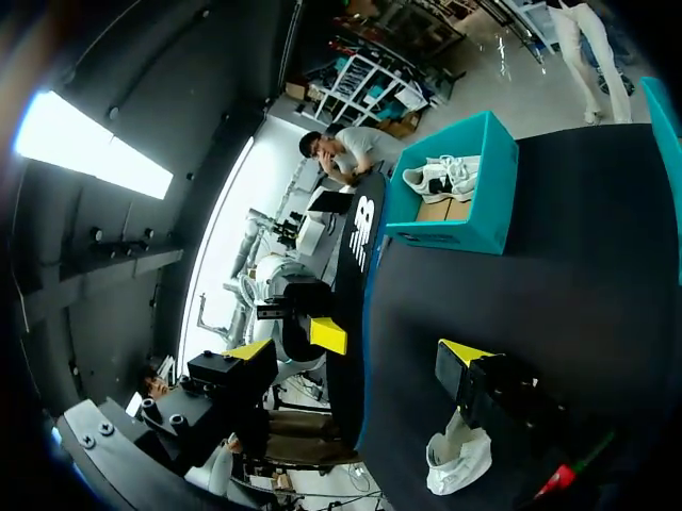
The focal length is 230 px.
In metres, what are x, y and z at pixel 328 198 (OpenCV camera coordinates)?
(-0.177, -0.387, 1.320)

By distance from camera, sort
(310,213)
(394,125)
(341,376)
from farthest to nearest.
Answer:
(394,125)
(310,213)
(341,376)

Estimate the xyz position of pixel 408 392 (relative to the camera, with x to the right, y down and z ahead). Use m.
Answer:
(0.124, 0.317, 0.468)

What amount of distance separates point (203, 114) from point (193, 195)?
5.635ft

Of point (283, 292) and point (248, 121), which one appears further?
point (248, 121)

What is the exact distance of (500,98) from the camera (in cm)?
144.6

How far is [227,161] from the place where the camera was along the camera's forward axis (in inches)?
147.93

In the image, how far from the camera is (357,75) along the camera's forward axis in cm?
247.1

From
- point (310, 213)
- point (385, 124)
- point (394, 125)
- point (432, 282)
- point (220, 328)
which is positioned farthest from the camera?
point (385, 124)

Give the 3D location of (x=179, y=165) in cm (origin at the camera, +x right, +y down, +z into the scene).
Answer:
(-324.6, -175.9, 282.4)

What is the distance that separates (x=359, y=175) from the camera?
157.1 cm

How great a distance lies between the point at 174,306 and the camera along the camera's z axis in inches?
145.50

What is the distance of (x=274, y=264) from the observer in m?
0.364

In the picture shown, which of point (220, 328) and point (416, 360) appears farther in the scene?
point (220, 328)

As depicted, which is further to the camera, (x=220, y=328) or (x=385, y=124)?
(x=385, y=124)

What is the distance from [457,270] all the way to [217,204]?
15.374 ft

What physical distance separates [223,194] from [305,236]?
10.500 feet

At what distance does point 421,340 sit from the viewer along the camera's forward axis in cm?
51.3

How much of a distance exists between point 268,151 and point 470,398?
5.077 metres

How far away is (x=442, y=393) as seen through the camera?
1.274 ft

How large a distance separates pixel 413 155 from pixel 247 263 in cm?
128.4

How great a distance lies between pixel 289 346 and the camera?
27.2 centimetres

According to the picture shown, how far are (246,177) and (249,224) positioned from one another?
3.394 m
